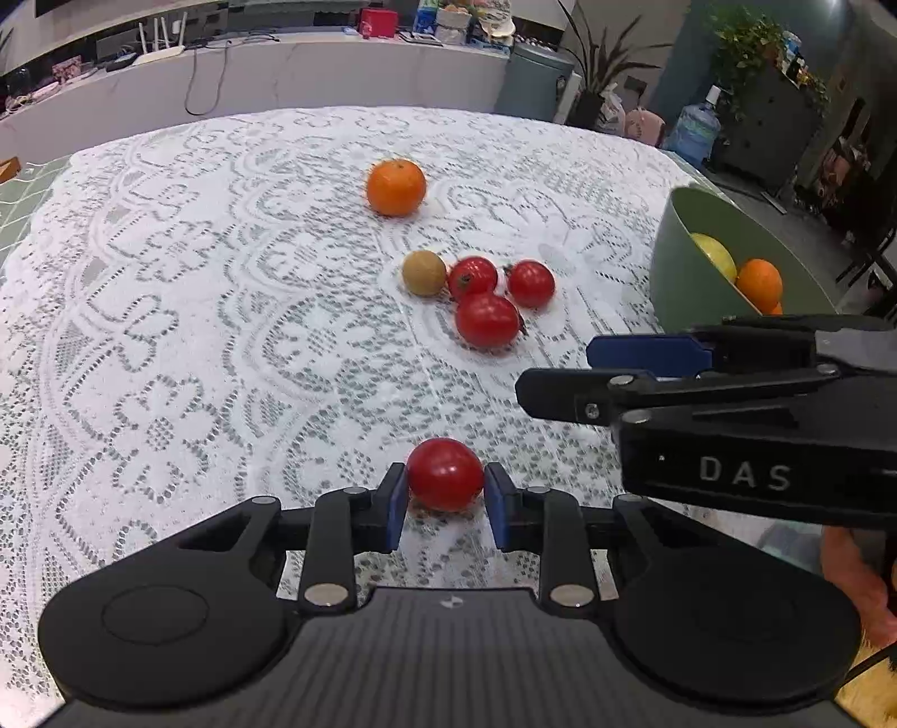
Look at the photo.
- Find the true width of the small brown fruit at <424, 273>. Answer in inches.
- Around 1.0 in, I'd say.
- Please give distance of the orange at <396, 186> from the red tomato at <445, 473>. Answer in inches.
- My estimate is 8.1 in.
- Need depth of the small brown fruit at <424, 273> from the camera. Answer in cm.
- The small brown fruit at <424, 273> sits about 23.3 cm away.
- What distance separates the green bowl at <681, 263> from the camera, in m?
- About 0.226 m.
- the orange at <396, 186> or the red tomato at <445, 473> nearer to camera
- Going with the red tomato.
